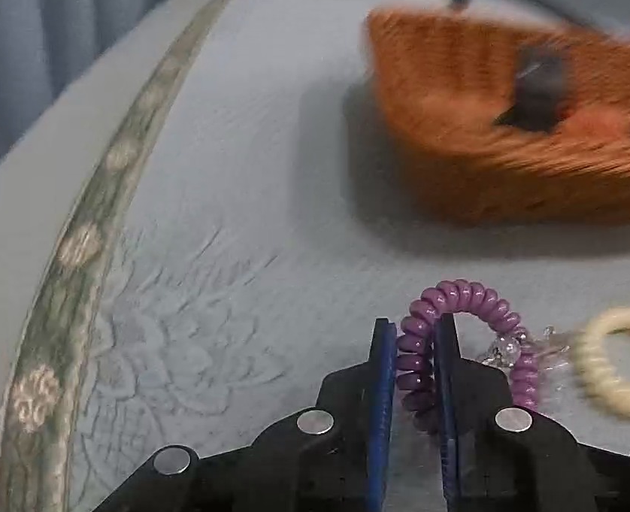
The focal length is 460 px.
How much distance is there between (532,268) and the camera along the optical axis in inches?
7.65

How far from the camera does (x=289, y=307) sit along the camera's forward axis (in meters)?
0.18

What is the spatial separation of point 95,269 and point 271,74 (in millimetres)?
238

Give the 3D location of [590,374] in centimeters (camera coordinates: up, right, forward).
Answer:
(-4.7, 10.1, 14.8)

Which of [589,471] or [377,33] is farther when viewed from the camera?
[377,33]

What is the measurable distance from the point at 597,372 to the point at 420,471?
0.255ft

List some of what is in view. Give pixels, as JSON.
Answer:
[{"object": "purple coil bracelet", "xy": [468, 347]}]

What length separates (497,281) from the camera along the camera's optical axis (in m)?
0.19

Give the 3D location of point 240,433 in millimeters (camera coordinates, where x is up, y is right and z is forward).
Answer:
(-59, -27, 146)

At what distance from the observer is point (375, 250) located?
0.21 m

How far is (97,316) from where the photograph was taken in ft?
0.60

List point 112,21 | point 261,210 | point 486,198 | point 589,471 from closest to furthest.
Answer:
1. point 589,471
2. point 486,198
3. point 261,210
4. point 112,21

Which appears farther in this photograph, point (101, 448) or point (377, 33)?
point (377, 33)

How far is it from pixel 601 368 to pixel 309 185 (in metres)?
0.17

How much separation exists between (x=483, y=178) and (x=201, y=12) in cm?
59.2

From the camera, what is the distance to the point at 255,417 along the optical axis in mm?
150

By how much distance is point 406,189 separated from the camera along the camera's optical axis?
9.47 inches

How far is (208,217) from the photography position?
0.751 feet
